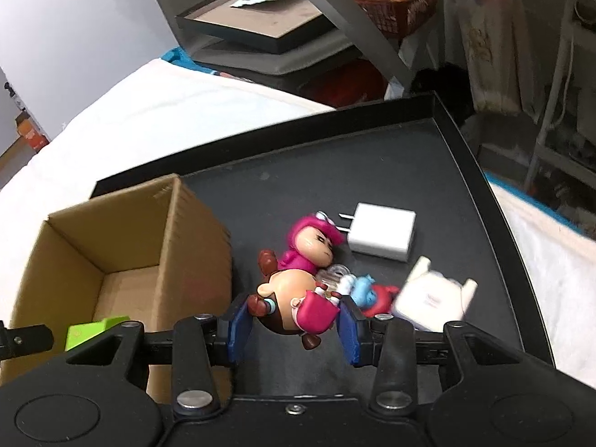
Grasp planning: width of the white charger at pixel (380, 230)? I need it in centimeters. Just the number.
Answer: 4.6
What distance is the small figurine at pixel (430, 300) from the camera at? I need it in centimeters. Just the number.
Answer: 17.8
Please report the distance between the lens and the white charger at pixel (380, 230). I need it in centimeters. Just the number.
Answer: 23.8
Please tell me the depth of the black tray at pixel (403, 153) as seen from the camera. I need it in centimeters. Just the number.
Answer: 29.7
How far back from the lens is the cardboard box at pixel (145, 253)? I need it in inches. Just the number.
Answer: 10.5
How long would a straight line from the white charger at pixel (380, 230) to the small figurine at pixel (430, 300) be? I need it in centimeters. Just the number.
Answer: 7.3
